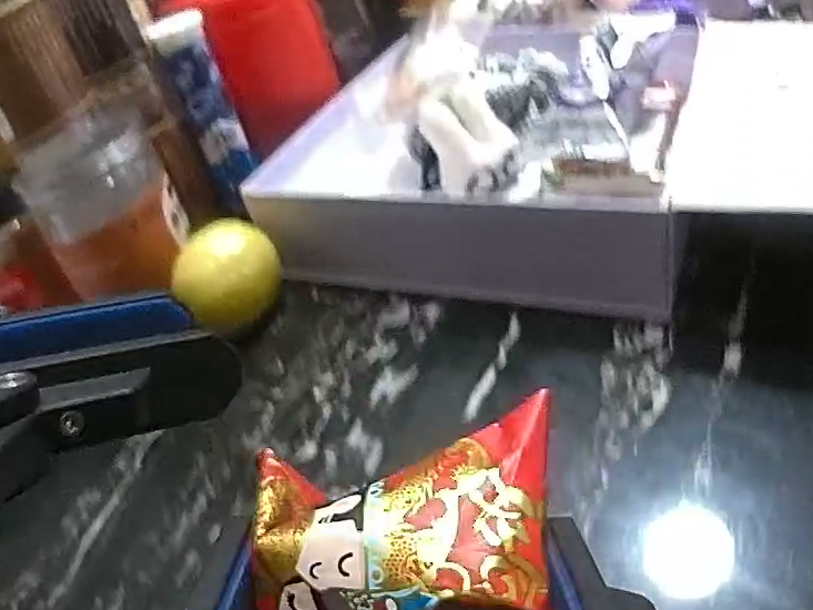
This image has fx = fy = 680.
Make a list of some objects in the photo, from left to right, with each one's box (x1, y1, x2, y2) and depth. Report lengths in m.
- clear plastic jar: [17, 105, 189, 299], 0.334 m
- blue can: [146, 10, 257, 214], 0.354 m

